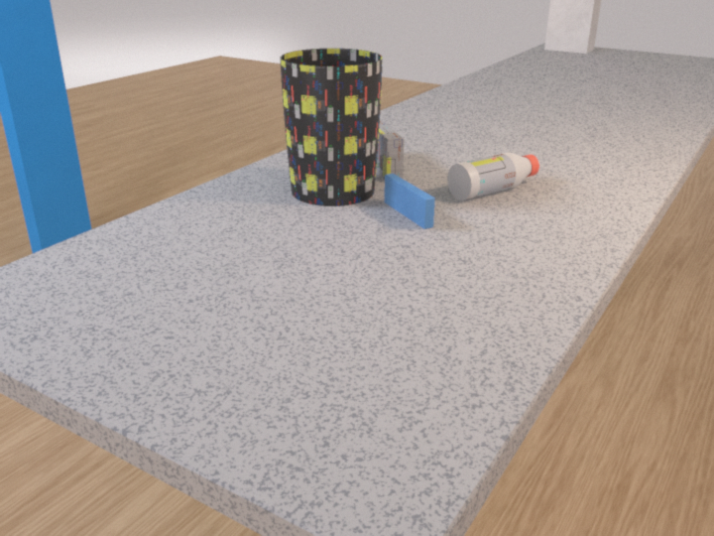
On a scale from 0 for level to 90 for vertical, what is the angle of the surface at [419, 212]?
90°
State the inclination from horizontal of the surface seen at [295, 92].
88°
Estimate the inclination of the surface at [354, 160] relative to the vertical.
3°
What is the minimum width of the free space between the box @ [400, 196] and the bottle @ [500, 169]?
7.9 cm
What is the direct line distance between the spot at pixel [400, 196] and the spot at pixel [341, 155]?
8.9 cm
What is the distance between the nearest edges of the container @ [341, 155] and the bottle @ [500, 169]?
9.6 cm
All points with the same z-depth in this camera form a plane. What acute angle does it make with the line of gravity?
27°
